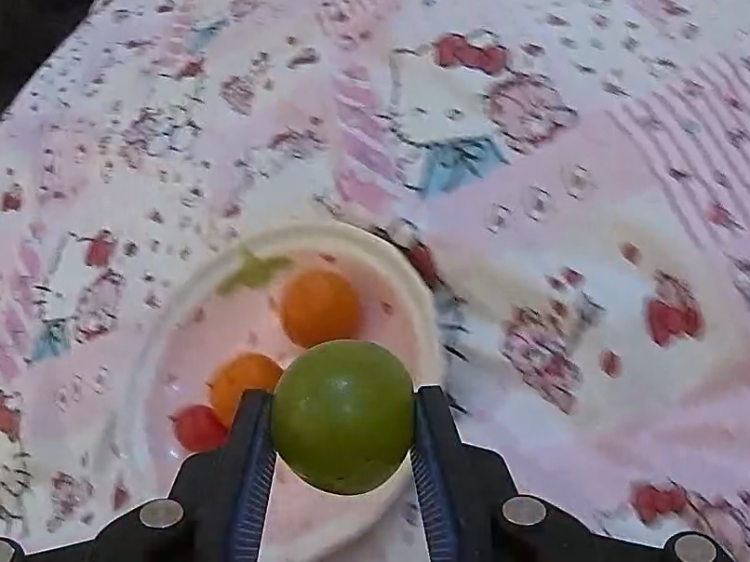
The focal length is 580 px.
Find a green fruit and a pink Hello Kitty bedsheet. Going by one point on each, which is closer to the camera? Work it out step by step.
Green fruit: pixel (342, 407), depth ≈ 11.4 cm
Pink Hello Kitty bedsheet: pixel (729, 129), depth ≈ 23.1 cm
Comparison: 11.4 < 23.1
Answer: green fruit
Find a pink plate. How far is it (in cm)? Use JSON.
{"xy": [207, 327], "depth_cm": 35.5}
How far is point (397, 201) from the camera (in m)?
0.31
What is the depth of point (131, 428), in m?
0.32
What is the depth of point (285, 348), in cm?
32.8
